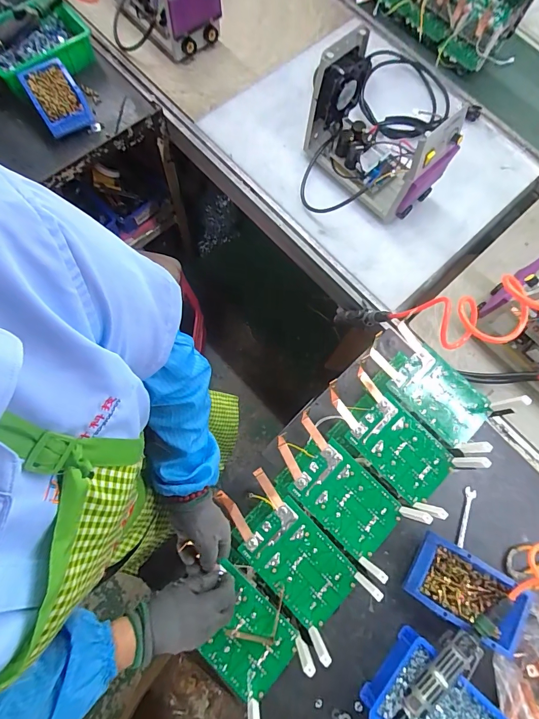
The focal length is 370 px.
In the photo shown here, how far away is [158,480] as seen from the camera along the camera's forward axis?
0.498 metres

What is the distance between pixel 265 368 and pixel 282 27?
3.607 feet

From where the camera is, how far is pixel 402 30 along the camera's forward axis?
106.2 cm

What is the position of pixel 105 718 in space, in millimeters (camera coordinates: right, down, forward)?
(-516, 1130, 1178)

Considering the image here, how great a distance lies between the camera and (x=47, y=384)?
0.229 m

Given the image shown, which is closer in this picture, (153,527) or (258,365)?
(153,527)

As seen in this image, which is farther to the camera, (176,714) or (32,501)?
(176,714)

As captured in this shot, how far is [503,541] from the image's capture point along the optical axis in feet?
2.381

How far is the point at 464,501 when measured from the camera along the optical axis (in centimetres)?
73.1

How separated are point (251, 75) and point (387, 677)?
137.1 cm

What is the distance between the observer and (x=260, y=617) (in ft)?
1.799

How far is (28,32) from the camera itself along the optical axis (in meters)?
0.927

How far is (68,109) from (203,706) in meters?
1.666

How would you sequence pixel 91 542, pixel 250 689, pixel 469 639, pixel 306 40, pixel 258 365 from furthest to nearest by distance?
pixel 258 365, pixel 306 40, pixel 469 639, pixel 250 689, pixel 91 542

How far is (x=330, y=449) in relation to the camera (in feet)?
2.038

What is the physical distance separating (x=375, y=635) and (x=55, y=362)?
0.731 meters

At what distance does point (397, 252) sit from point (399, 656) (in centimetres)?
80.6

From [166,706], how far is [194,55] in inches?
72.89

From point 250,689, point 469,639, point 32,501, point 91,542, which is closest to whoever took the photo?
point 32,501

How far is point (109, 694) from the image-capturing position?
1195mm

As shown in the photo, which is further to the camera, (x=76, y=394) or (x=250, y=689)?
(x=250, y=689)

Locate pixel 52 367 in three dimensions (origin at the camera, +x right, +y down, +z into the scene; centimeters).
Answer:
(-13.2, 0.5, 22.7)

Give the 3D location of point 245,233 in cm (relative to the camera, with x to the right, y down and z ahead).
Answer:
(-10.1, -53.9, 160.3)
